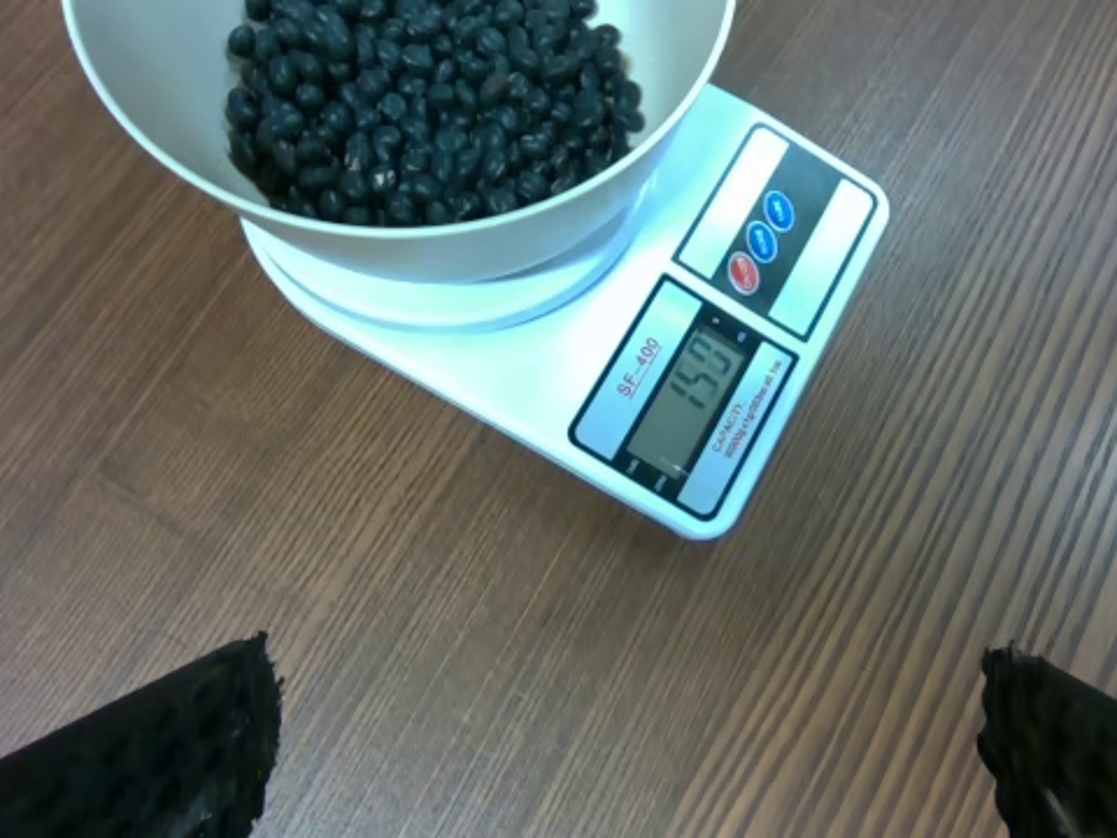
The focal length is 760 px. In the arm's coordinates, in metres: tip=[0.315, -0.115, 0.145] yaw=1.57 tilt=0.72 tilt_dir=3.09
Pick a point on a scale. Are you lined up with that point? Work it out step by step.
Scale: pixel (631, 352)
Where the gripper would land if lowered straight down: (620, 648)
Error right in the image ≈ 0.001 m
Error up in the image ≈ 0.096 m
Image right, in the arm's axes = (cos(yaw), sin(yaw)) = (cos(1.57), sin(1.57)) = (0.001, 1.000)
Image up, in the arm's axes = (-sin(yaw), cos(yaw)) = (-1.000, 0.001)
Move = error right × image right + error up × image up = 0.001 × (0.001, 1.000) + 0.096 × (-1.000, 0.001) = (-0.096, 0.001) m
Goal = tip + move = (0.315, -0.115) + (-0.096, 0.001) = (0.219, -0.114) m
Length of the move = √((-0.096)² + 0.001²) = 0.096 m
Lined up (within 0.02 m)? 0.096 ≥ 0.02, so no
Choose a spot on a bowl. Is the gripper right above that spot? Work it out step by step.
Bowl: pixel (150, 45)
Where the gripper would land if lowered straight down: (620, 648)
Error right in the image ≈ -0.128 m
Error up in the image ≈ 0.152 m
Image right, in the arm's axes = (cos(yaw), sin(yaw)) = (cos(1.57), sin(1.57)) = (0.001, 1.000)
Image up, in the arm's axes = (-sin(yaw), cos(yaw)) = (-1.000, 0.001)
Move = error right × image right + error up × image up = -0.128 × (0.001, 1.000) + 0.152 × (-1.000, 0.001) = (-0.152, -0.128) m
Goal = tip + move = (0.315, -0.115) + (-0.152, -0.128) = (0.163, -0.243) m
Length of the move = √((-0.152)² + (-0.128)²) = 0.199 m
Lined up (within 0.02 m)? 0.199 ≥ 0.02, so no
